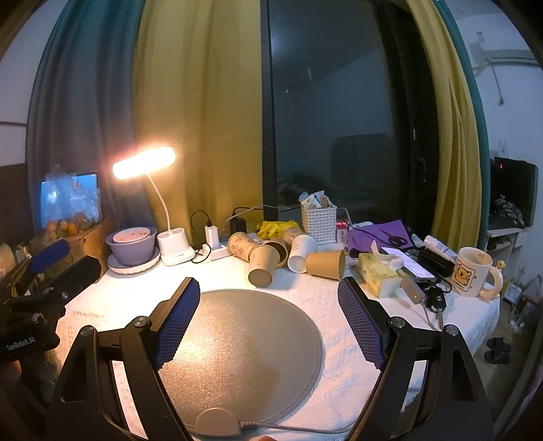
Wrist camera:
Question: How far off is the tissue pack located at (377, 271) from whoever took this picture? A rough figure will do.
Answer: 38 cm

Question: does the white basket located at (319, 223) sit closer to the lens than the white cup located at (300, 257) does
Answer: Nope

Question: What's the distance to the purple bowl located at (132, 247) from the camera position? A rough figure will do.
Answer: 46 cm

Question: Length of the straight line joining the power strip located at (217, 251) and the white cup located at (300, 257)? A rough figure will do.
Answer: 24 cm

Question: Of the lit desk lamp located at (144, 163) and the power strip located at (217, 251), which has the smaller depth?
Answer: The lit desk lamp

